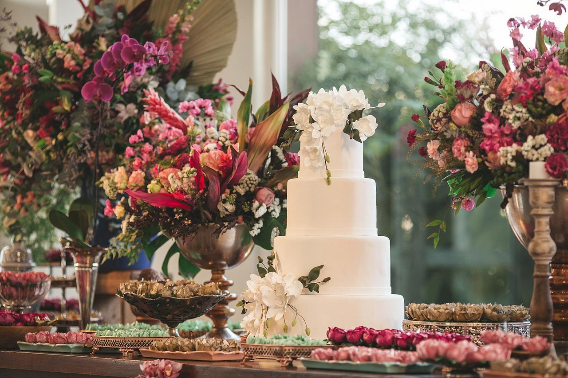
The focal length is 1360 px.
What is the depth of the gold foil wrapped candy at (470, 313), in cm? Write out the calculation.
Edges: (453, 312), (483, 313)
Physical span ≈ 7.2 cm
Apparent span = √((483 - 453)² + (313 - 312)²) = 30 px
Distance from the camera = focal length × physical span / apparent span = 1360 × 7.2 / 30 = 326.4 cm
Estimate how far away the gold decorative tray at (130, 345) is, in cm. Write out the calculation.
Edges: (92, 336), (169, 337)
Physical span ≈ 19.6 cm
Apparent span = √((169 - 92)² + (337 - 336)²) = 77 px
Distance from the camera = focal length × physical span / apparent span = 1360 × 19.6 / 77 = 346.2 cm
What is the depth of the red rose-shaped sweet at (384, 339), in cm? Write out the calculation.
Edges: (385, 329), (385, 348)
Physical span ≈ 4.3 cm
Apparent span = 348 - 329 = 19 px
Distance from the camera = focal length × physical span / apparent span = 1360 × 4.3 / 19 = 307.8 cm
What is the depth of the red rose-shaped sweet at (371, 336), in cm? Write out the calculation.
Edges: (370, 328), (370, 346)
Physical span ≈ 4.3 cm
Apparent span = 346 - 328 = 18 px
Distance from the camera = focal length × physical span / apparent span = 1360 × 4.3 / 18 = 324.9 cm
